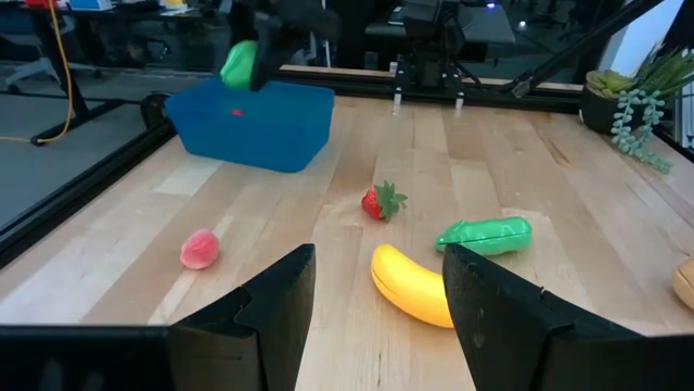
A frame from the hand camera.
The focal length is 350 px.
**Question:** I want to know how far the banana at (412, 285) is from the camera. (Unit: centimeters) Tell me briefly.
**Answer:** The banana at (412, 285) sits 24.8 cm from the camera.

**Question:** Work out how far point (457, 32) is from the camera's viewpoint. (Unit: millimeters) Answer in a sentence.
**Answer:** The estimated depth of point (457, 32) from the camera is 555 mm.

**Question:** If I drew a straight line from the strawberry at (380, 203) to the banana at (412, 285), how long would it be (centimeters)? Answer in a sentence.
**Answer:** The actual distance between the strawberry at (380, 203) and the banana at (412, 285) is close to 10.6 cm.

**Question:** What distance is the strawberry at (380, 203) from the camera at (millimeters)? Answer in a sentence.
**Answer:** In this image, the depth of the strawberry at (380, 203) is roughly 337 mm.

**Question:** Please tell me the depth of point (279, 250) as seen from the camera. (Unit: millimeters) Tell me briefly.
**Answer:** Looking through the camera, point (279, 250) is about 313 mm away.

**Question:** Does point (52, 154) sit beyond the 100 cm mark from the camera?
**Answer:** yep

